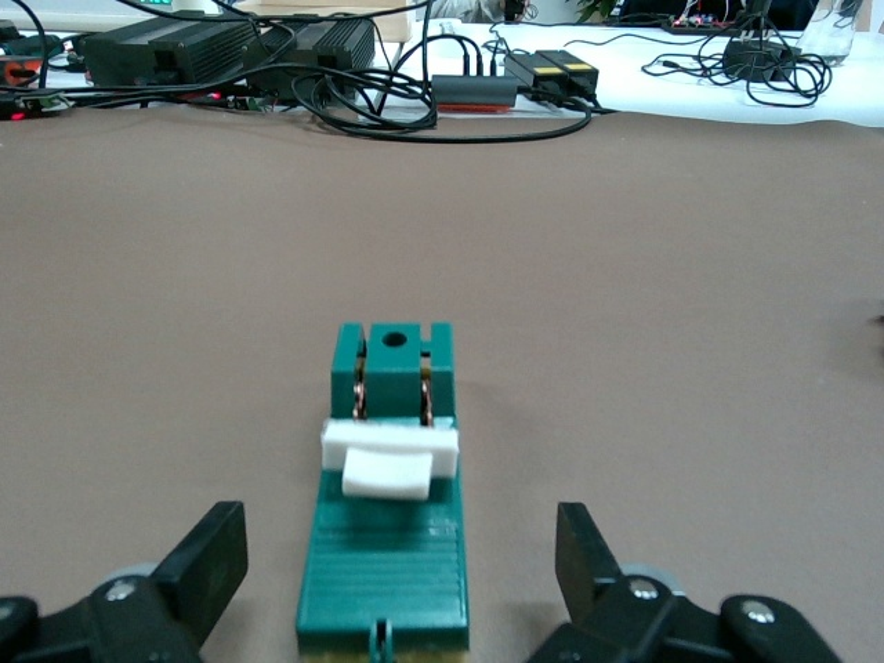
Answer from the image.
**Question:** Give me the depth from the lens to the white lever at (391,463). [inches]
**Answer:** 5.7 in

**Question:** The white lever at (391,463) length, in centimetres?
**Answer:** 3.7 cm

